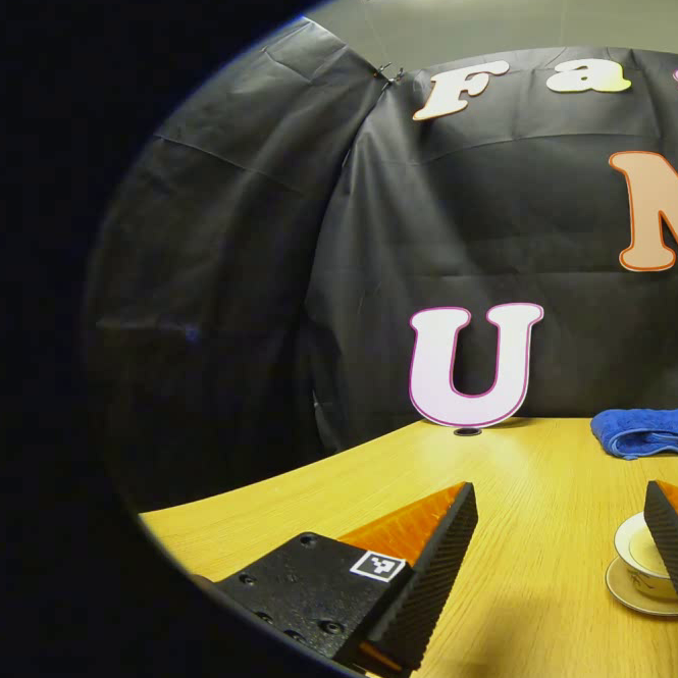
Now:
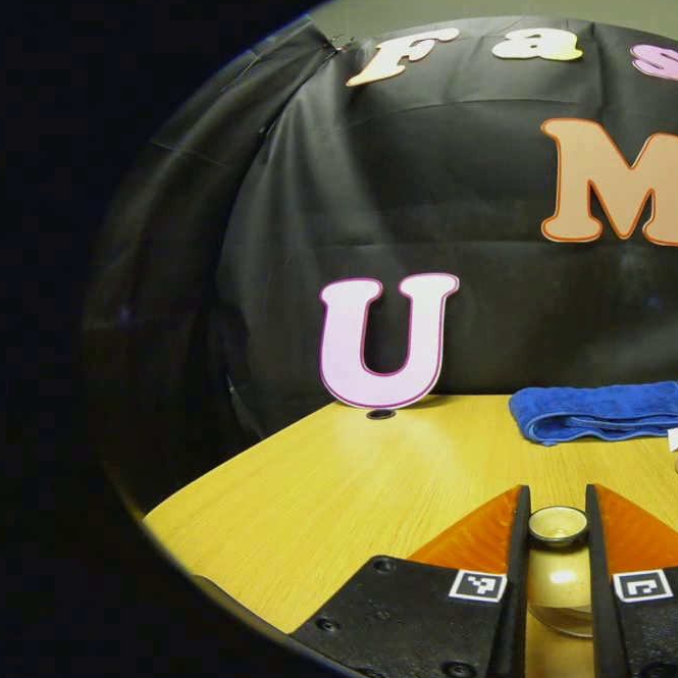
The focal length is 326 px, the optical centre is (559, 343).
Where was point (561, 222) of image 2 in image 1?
[637, 253]
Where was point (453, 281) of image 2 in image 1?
[538, 311]
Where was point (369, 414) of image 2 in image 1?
[456, 431]
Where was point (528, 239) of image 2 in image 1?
[607, 269]
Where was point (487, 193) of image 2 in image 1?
[566, 226]
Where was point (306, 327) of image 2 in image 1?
[396, 351]
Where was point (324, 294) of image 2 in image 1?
[414, 320]
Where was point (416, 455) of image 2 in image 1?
[503, 466]
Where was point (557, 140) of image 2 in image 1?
[625, 173]
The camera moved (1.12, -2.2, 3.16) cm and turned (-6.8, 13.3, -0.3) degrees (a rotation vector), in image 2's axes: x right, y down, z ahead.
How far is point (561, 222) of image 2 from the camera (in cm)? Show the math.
Same point in image 1: (637, 253)
Lens distortion: too large to triangulate
Estimated depth ≈ 57.2 cm
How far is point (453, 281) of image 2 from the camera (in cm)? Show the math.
Same point in image 1: (538, 311)
Lens distortion: too large to triangulate
Estimated depth ≈ 60.2 cm
